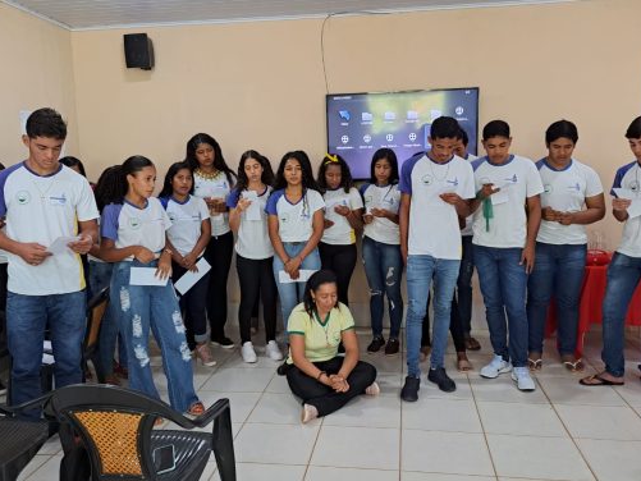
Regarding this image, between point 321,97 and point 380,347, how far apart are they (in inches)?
83.0

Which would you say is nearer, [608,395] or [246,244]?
[608,395]

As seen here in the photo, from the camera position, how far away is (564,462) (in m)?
2.52

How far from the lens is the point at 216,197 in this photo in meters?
4.03

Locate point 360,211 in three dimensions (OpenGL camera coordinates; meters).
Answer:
(0.30, 0.22, -4.09)

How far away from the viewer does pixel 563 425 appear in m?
2.89

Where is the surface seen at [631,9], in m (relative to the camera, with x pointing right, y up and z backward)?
(2.38, 1.77, -4.19)

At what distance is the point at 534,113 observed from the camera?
438 cm

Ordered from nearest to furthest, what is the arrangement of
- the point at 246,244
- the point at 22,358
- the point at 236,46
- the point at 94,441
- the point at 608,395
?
the point at 94,441, the point at 22,358, the point at 608,395, the point at 246,244, the point at 236,46

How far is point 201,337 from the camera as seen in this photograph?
3.98 meters

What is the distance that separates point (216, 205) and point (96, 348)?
1.30 metres

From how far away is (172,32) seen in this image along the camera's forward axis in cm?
466

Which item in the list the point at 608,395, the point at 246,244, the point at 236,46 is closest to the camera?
the point at 608,395

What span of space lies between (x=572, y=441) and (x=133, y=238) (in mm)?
2454

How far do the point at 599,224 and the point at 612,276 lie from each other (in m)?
1.25

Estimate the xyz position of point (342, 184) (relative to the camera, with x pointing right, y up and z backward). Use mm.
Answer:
(164, 422, -4126)

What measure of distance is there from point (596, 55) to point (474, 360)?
2560mm

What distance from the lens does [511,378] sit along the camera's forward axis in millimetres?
3525

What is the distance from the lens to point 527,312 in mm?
3661

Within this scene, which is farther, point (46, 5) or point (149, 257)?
point (46, 5)

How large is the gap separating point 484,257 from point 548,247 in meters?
0.46

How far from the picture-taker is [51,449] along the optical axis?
9.03ft

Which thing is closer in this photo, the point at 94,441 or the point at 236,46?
the point at 94,441
